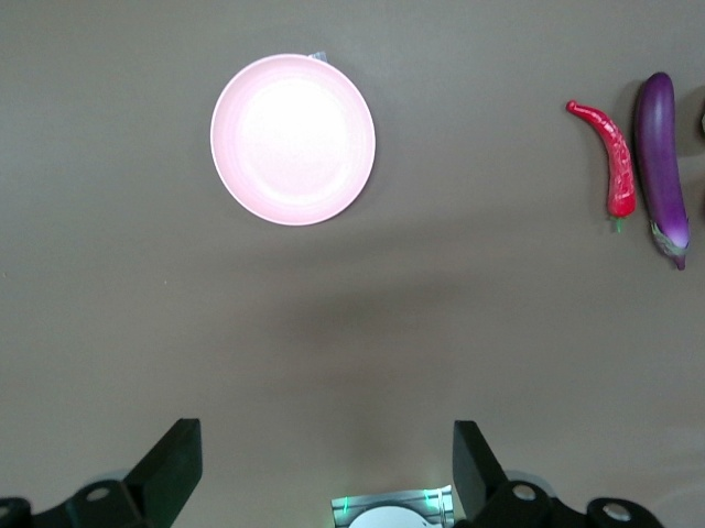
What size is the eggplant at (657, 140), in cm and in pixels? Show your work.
Real size: about 23.0 cm
Opposite edges: (650, 77), (670, 257)
Size in the image = sqrt((670 - 650)^2 + (257 - 77)^2) = 181 px
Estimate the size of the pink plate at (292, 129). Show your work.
Real size: about 19.7 cm
Opposite edges: (293, 55), (293, 224)
Size in the image = 224 - 55 = 169 px
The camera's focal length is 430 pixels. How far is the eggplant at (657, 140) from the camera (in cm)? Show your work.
Distance = focal length * real size / size in the image = 430 * 23.0 / 181 = 54.6 cm
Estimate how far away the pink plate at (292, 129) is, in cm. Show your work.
Distance = focal length * real size / size in the image = 430 * 19.7 / 169 = 50.1 cm
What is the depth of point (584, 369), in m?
0.615
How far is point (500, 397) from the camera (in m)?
0.629
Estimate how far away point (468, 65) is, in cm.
50.7
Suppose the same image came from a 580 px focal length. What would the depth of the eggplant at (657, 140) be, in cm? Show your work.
Distance = focal length * real size / size in the image = 580 * 23.0 / 181 = 73.7 cm
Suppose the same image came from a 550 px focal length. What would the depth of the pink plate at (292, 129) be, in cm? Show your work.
Distance = focal length * real size / size in the image = 550 * 19.7 / 169 = 64.1 cm
